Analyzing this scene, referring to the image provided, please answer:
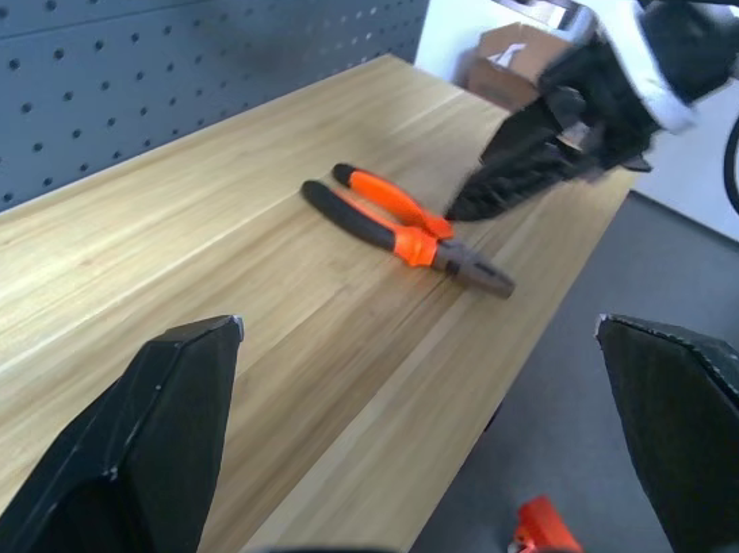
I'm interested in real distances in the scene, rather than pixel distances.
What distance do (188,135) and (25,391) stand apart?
0.23 m

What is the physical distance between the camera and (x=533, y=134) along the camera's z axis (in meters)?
0.26

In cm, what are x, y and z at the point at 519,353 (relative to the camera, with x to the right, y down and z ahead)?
(8.6, 4.5, 30.7)

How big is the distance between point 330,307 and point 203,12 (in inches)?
8.61

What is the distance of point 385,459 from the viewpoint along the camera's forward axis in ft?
0.81

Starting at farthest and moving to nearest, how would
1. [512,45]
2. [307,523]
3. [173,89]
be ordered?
1. [512,45]
2. [173,89]
3. [307,523]

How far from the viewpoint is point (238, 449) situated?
0.775 ft

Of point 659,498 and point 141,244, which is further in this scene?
point 141,244

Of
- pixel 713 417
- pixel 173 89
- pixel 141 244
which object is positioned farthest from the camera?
pixel 173 89

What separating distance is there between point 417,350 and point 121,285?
16.4 centimetres

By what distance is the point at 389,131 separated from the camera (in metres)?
0.47

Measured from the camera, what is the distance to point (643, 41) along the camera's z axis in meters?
0.22

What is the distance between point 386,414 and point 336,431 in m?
0.03

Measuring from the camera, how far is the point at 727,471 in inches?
2.65

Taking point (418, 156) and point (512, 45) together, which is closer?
point (418, 156)

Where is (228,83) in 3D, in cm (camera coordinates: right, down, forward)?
(-10.8, -14.8, 41.1)

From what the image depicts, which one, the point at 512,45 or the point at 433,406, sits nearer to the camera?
the point at 433,406

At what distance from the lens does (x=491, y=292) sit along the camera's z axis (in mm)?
327

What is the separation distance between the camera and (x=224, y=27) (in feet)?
1.24

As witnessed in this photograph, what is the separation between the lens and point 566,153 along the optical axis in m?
0.26

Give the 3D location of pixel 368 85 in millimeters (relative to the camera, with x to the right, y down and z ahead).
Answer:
(-1, -187, 528)

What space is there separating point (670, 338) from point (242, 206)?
1.012ft

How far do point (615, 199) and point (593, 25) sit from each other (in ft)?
0.87
